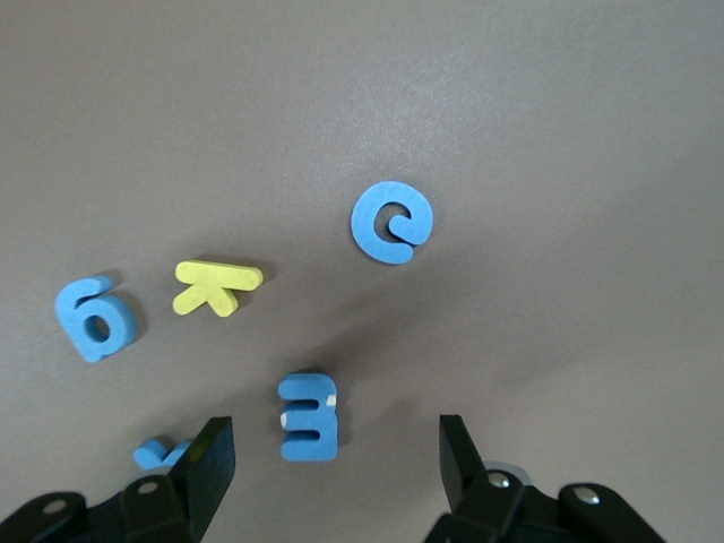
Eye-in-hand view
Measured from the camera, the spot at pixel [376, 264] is 18.1 centimetres away.
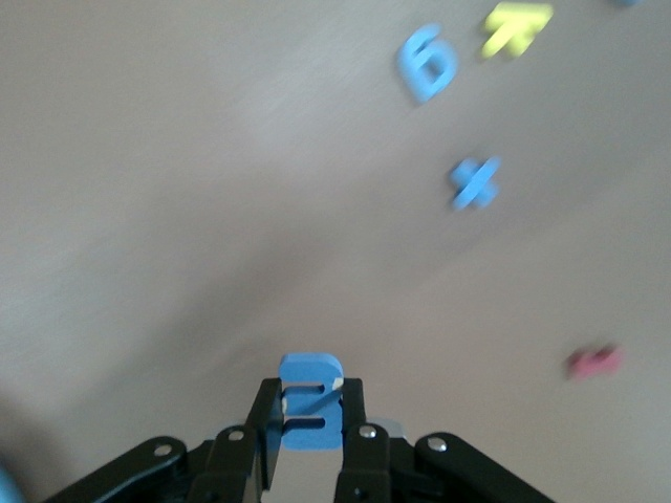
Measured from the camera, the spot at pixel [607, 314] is 27.7 centimetres away.
